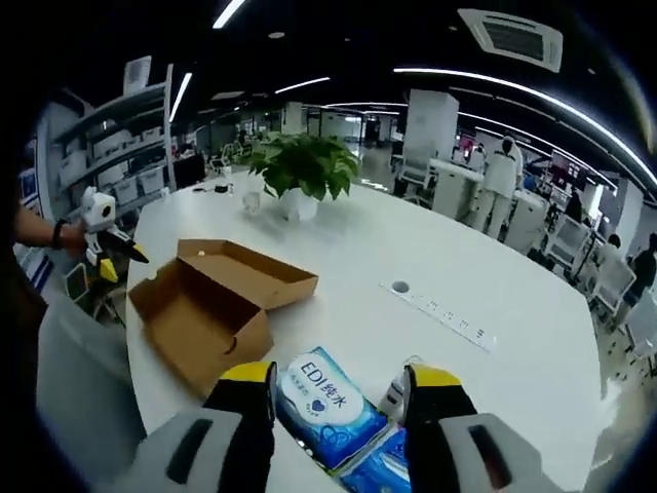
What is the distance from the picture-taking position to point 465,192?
2.604 metres

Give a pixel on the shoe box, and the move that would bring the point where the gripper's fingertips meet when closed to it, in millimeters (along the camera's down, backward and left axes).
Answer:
[221, 297], offset (5, -231, 232)

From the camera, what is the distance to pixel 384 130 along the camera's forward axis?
515.1 cm

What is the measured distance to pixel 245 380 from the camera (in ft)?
0.272

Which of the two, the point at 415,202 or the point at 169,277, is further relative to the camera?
the point at 415,202

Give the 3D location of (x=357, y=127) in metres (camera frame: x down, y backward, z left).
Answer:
(-3.984, -5.402, -0.524)

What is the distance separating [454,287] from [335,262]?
1.033 ft

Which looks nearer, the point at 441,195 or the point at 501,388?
the point at 501,388

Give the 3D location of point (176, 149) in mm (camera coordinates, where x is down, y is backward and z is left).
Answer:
(-3168, -4049, 4488)

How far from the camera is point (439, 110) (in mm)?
3683

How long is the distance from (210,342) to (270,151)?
510mm

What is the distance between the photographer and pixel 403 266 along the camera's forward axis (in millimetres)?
560

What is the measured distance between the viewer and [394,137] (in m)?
5.053

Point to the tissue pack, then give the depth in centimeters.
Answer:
[326, 395], 21.8 centimeters

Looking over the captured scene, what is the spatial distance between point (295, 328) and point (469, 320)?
36.6 centimetres

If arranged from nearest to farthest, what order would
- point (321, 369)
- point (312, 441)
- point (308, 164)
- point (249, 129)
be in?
point (312, 441) → point (321, 369) → point (308, 164) → point (249, 129)

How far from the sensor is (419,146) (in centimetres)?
438.9

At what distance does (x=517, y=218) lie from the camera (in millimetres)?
2073

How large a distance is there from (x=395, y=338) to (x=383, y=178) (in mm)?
4727
